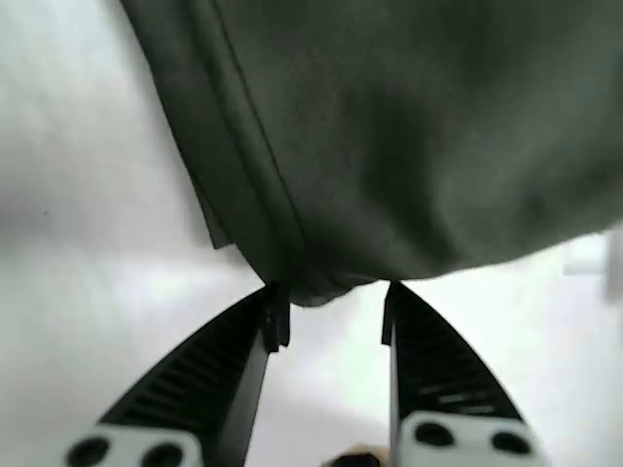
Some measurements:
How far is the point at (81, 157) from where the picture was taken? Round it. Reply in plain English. In this image, the depth of the point at (81, 157) is roughly 12cm.
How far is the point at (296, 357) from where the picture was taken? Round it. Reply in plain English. In this image, the depth of the point at (296, 357) is roughly 15cm.
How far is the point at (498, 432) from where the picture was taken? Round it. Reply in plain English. In this image, the depth of the point at (498, 432) is roughly 7cm.
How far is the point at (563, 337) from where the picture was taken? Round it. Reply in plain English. In this image, the depth of the point at (563, 337) is roughly 15cm.
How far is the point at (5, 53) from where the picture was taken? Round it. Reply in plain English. In this image, the depth of the point at (5, 53) is roughly 10cm.
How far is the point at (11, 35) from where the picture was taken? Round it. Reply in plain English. In this image, the depth of the point at (11, 35) is roughly 10cm.
